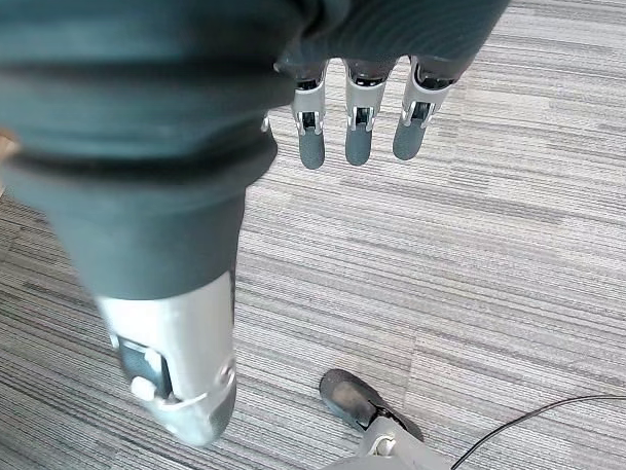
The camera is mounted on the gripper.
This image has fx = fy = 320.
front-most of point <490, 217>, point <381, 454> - point <381, 454>
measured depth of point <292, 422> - 53.3 centimeters
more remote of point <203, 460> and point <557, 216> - point <557, 216>
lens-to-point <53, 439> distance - 54.6 centimeters
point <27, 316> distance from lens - 62.8 centimeters
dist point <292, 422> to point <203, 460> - 16.1 centimeters
